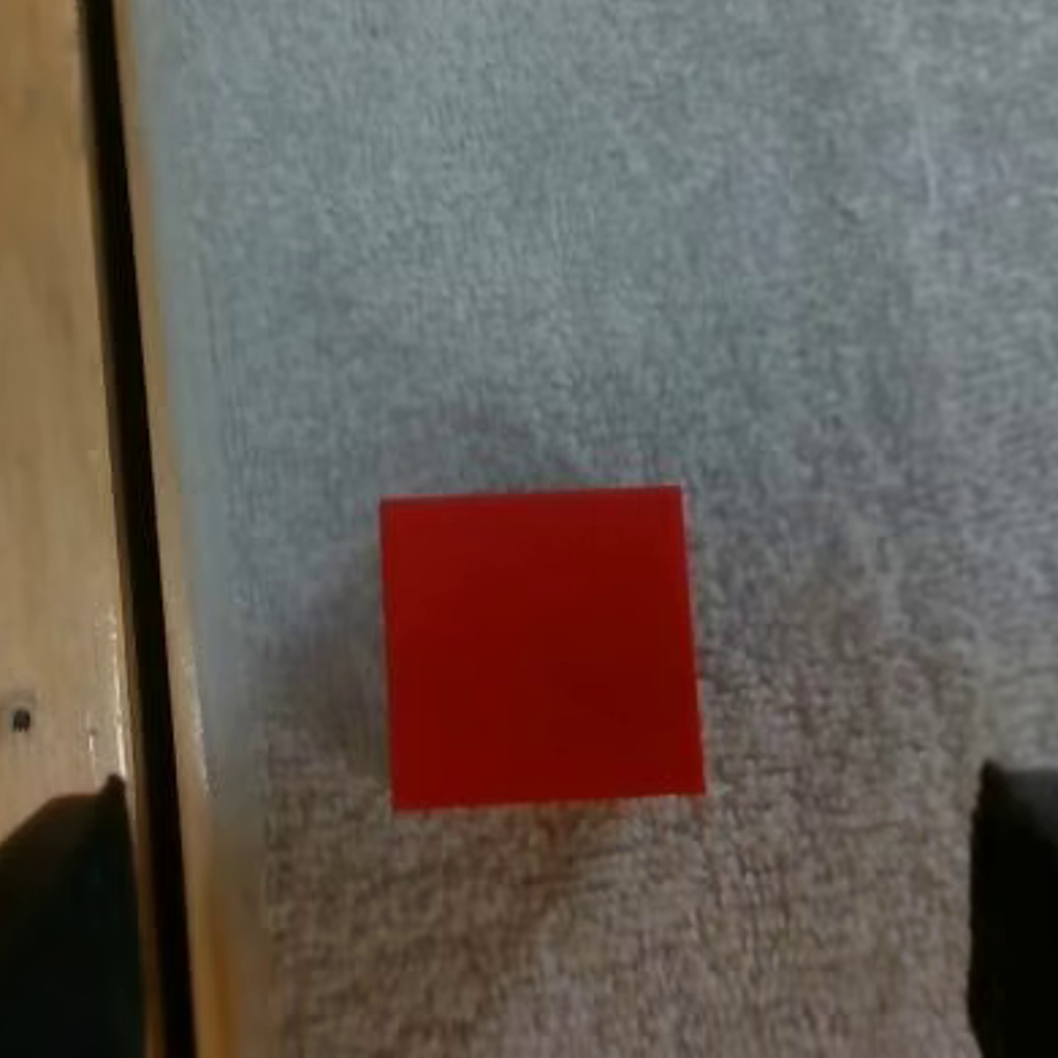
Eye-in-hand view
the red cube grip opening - 1.5 inches
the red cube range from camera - 8.0 inches
